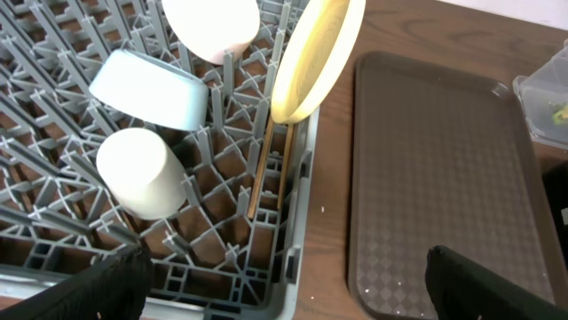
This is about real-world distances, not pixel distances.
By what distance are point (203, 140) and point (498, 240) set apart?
0.413m

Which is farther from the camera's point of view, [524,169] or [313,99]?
[524,169]

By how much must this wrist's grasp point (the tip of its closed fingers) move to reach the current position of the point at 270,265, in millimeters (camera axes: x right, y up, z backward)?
(-17, -83, -225)

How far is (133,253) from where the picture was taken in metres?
0.090

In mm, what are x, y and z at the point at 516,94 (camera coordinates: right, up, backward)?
(405, 116, -502)

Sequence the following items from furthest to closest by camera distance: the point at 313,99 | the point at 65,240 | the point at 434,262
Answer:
the point at 65,240
the point at 313,99
the point at 434,262

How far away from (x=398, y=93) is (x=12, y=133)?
1.752ft

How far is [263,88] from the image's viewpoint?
16.52 inches

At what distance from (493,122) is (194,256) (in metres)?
0.512

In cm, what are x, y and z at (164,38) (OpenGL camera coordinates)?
(-17.3, 17.3, -40.8)

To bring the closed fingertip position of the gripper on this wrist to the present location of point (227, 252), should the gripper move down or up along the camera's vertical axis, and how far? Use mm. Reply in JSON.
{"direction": "down", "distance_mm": 67}

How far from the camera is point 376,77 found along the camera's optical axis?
480 mm

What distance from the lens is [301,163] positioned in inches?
11.87

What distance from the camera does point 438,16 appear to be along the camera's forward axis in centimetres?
58.3

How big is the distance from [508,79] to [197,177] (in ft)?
1.927

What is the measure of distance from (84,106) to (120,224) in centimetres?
17.3

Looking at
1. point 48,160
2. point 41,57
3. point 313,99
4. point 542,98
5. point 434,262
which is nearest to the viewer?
point 434,262

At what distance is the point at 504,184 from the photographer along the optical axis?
1.430 ft

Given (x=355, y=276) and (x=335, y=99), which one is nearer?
(x=355, y=276)

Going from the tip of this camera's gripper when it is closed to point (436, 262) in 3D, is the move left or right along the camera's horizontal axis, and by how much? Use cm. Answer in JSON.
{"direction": "right", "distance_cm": 4.9}

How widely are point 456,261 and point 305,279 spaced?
275 mm

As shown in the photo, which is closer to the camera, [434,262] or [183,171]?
[434,262]

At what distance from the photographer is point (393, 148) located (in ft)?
1.403

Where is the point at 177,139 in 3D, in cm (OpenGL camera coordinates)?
(-14.1, 2.7, -37.1)

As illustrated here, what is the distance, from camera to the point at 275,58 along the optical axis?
0.416 m

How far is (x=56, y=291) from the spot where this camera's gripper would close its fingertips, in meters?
0.060

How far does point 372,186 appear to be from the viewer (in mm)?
396
